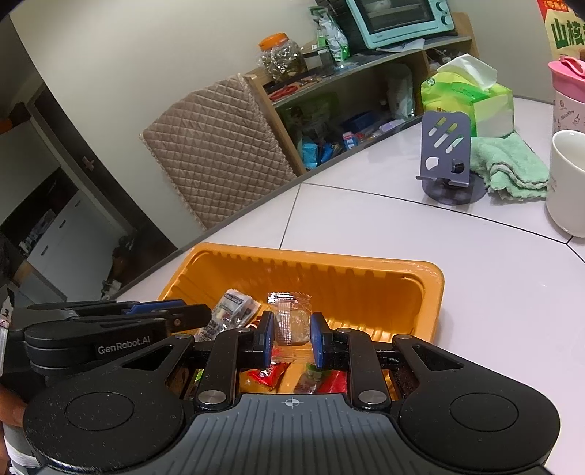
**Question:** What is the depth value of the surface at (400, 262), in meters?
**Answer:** 0.177

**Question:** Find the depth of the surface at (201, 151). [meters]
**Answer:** 0.899

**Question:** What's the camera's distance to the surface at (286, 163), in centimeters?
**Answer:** 97.8

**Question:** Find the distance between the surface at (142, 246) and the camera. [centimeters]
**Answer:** 246.7

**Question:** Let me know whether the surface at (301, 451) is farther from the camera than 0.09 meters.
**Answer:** no

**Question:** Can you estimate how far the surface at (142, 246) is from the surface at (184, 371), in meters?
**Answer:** 2.824

